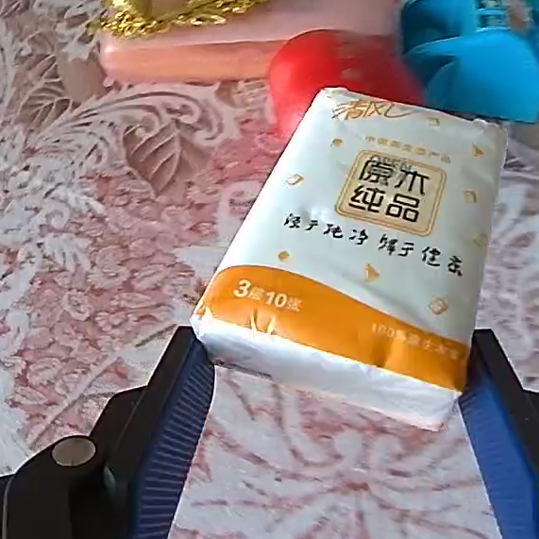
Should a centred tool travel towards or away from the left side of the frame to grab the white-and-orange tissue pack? away from
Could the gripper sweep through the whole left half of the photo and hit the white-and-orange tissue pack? no
